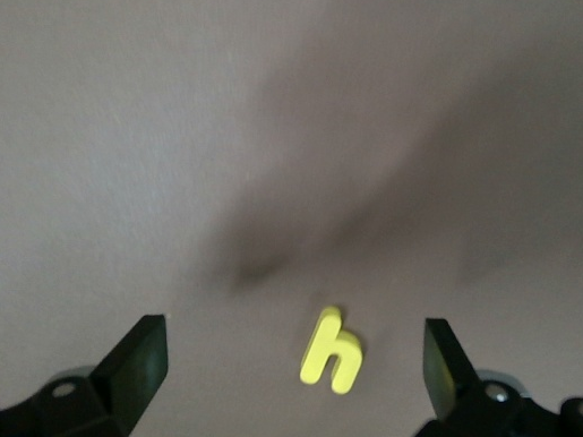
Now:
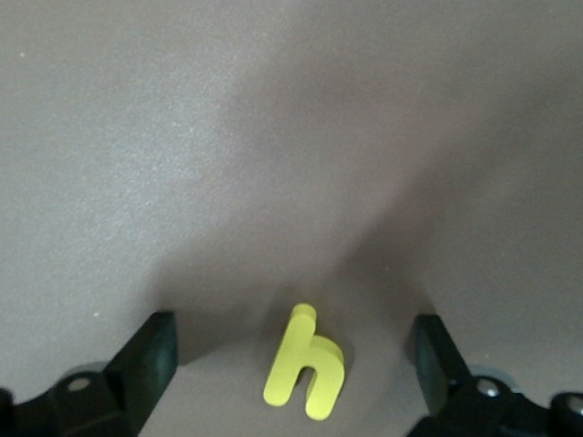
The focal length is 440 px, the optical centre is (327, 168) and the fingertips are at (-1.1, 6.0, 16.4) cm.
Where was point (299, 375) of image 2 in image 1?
[327, 361]
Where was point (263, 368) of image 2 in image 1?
[298, 355]
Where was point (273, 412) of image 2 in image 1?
[307, 388]
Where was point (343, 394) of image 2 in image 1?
[360, 374]
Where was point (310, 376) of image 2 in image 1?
[335, 361]
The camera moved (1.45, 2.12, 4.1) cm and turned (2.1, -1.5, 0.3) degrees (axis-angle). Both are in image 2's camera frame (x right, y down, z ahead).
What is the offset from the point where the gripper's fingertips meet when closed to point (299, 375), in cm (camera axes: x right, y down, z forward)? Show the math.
In image 1: (327, 361)
Lens distortion: small
Without the rotation = (327, 361) rotated by (-2.1, 1.5, -0.3) degrees = (340, 381)
Shift in x = 340 - 299 = 41 px
Pixels from centre = 340 - 327 = 13 px
Depth = (focal length · move right - pixels from centre · move ahead) / shift = (440 · 1.45 - 13 · 4.1) / 41 = (638 - 53.3) / 41 = 584.7 / 41 = 14.3 cm
Right of the camera = (x - centre x) · depth / focal length = (299 - 327) · 14.3 / 440 = -0.9 cm
Down from the camera = (y - centre y) · depth / focal length = (375 - 168) · 14.3 / 440 = 6.7 cm
From the fingertips = (right, down, depth) - fingertips = (-0.9, 6.7, 14.3) - (-1.1, 6.0, 16.4) = (0.2, 0.7, -2.1) cm
If I closed now, would that point be between the fingertips? yes
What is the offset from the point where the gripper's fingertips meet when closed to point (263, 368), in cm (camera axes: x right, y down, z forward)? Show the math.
In image 1: (298, 355)
Lens distortion: small
Without the rotation = (298, 355) rotated by (-2.1, 1.5, -0.3) degrees = (310, 374)
Shift in x = 310 - 263 = 47 px
Pixels from centre = 310 - 327 = -17 px
Depth = (focal length · move right - pixels from centre · move ahead) / shift = (440 · 1.45 - (-17) · 4.1) / 47 = (638 - (-69.7)) / 47 = 707.7 / 47 = 15.1 cm
Right of the camera = (x - centre x) · depth / focal length = (263 - 327) · 15.1 / 440 = -2.2 cm
Down from the camera = (y - centre y) · depth / focal length = (368 - 168) · 15.1 / 440 = 6.9 cm
From the fingertips = (right, down, depth) - fingertips = (-2.2, 6.9, 15.1) - (-1.1, 6.0, 16.4) = (-1.1, 0.9, -1.3) cm
If I closed now, would that point be between the fingertips? yes
